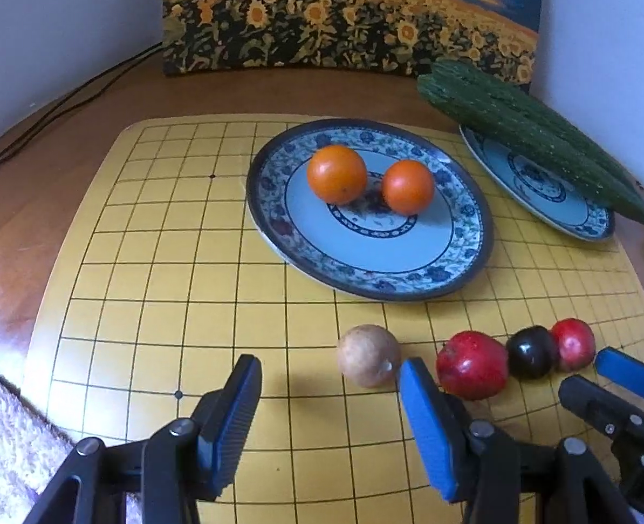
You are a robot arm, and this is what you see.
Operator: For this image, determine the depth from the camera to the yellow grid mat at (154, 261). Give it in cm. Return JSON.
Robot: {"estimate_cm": 15.8}
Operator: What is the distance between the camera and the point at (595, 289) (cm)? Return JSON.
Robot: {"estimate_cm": 18.8}
